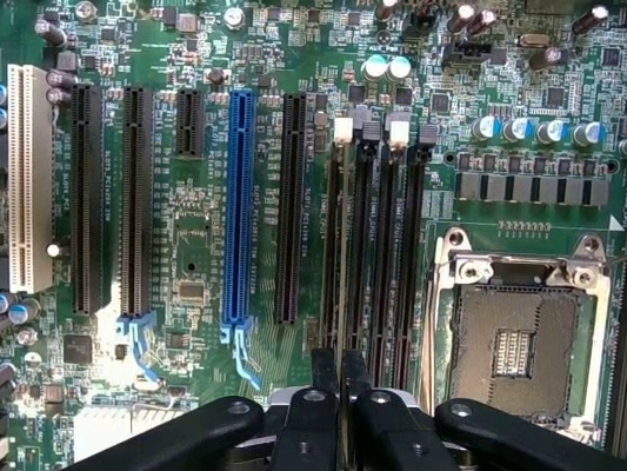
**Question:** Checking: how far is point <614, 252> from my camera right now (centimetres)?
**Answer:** Looks like 19.2 centimetres.

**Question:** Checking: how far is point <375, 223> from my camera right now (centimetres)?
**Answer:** Somewhere near 18.7 centimetres.

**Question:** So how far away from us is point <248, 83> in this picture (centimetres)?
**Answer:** 18.0 centimetres, roughly.

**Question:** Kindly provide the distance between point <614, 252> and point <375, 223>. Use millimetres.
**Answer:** Straight line: 100 millimetres.

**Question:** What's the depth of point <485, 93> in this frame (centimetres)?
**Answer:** Its depth is about 18.3 centimetres.

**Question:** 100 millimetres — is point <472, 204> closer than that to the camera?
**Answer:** no

